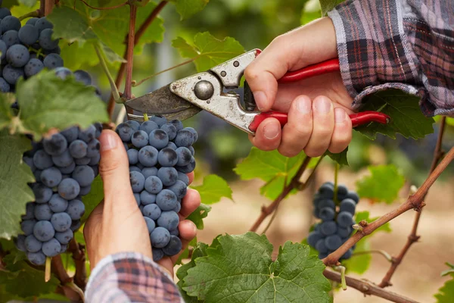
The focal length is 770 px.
the red shear handle at (x=353, y=117) actual length = 4.7 inches.
physical length of the pruning shears at (x=225, y=99) = 9.0 inches.
true width of the pruning shears at (x=225, y=99) = 2.2 inches.
longest side of the bunch of dark grapes at (x=59, y=187) = 5.5 inches.
nearer item, the bunch of dark grapes at (x=59, y=187) vs the red shear handle at (x=353, y=117) = The bunch of dark grapes.
